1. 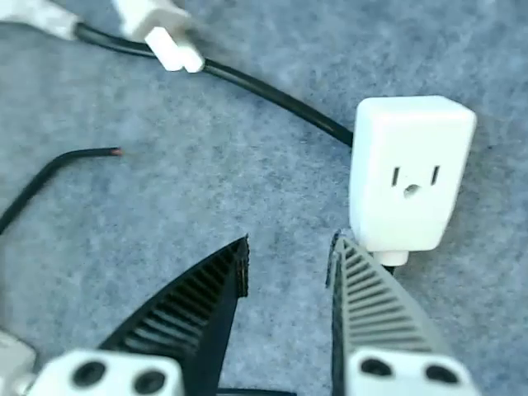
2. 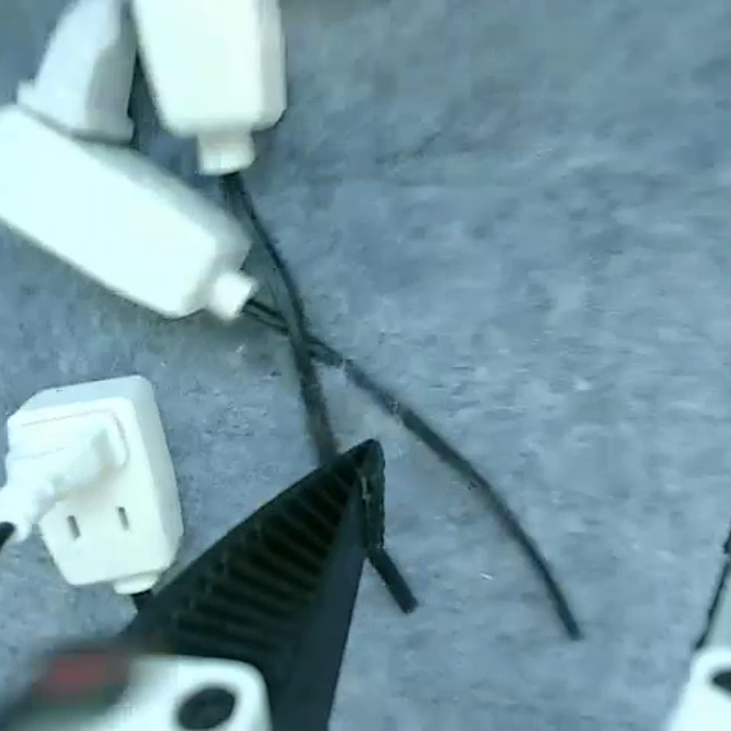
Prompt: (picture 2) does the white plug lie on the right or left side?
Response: Left.

